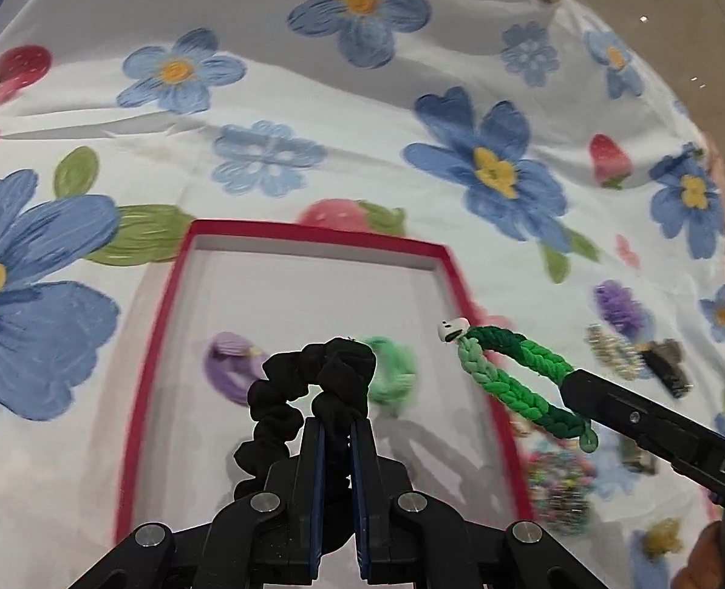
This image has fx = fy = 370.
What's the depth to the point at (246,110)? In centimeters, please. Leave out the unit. 36.0
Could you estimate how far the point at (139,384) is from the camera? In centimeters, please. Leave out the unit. 16.4
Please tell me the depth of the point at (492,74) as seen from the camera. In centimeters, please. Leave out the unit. 45.1
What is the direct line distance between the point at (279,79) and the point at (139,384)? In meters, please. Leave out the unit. 0.370
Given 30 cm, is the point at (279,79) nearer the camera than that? nope
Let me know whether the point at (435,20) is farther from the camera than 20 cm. yep
